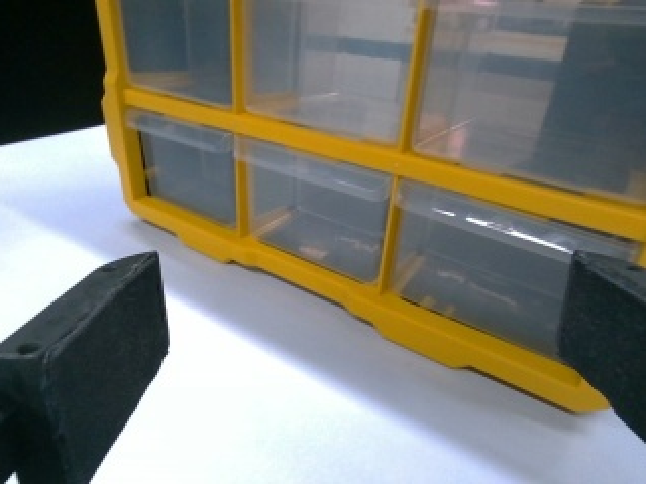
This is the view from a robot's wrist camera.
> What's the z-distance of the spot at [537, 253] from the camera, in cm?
21.0
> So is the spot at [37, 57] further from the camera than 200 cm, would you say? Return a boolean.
false
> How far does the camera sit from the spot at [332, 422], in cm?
22.5
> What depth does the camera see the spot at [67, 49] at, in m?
1.336
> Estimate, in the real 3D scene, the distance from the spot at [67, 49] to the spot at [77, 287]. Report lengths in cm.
157.5
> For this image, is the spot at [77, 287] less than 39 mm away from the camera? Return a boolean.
false
